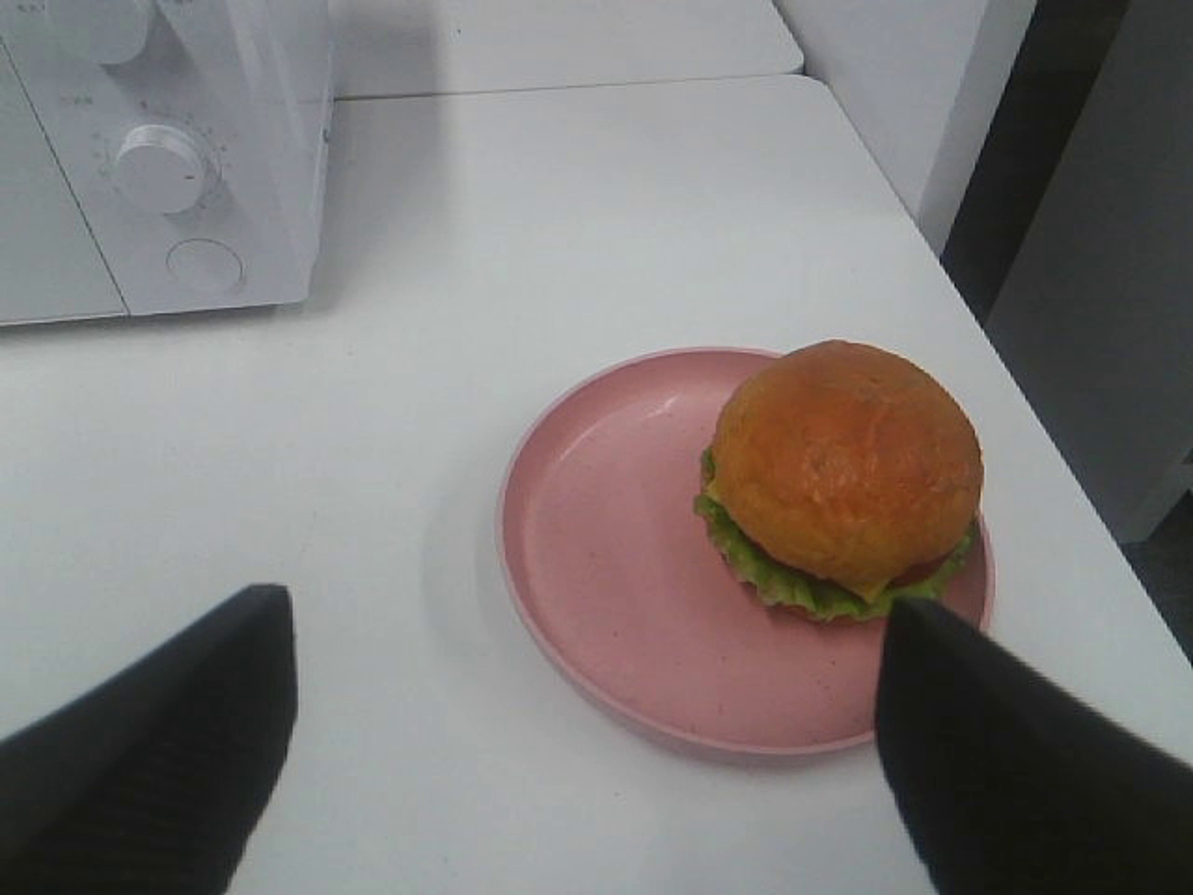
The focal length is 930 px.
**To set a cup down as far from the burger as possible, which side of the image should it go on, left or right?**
Left

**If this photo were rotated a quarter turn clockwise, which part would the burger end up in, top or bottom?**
Bottom

